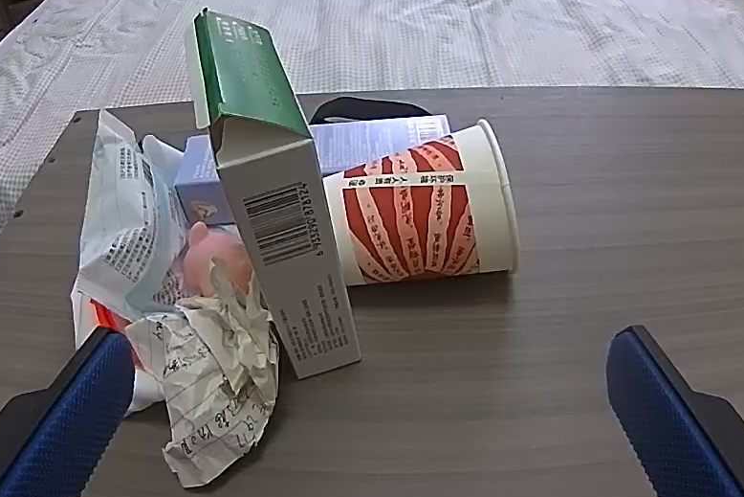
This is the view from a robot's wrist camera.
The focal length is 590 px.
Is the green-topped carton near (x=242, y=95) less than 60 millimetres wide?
Yep.
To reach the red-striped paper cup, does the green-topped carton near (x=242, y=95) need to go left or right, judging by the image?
right
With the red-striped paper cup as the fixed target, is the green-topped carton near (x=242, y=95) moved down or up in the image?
down
